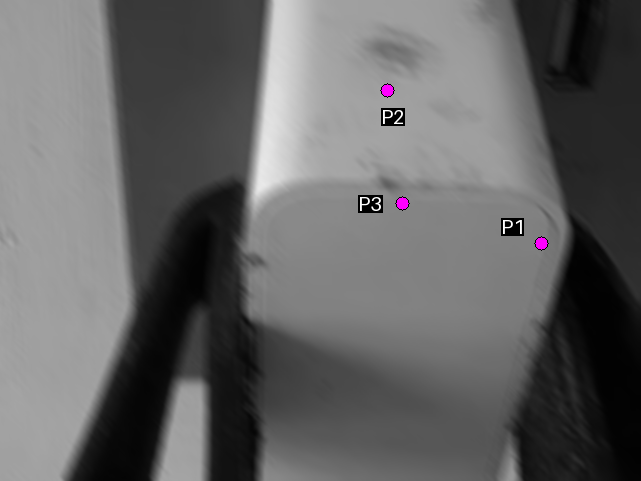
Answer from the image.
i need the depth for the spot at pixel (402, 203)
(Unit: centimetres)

Approximately 9 centimetres.

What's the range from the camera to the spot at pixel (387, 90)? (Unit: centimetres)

Approximately 10 centimetres.

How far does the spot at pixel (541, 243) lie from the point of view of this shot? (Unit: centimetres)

Approximately 9 centimetres.

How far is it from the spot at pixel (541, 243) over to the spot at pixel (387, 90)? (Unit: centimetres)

Approximately 2 centimetres.

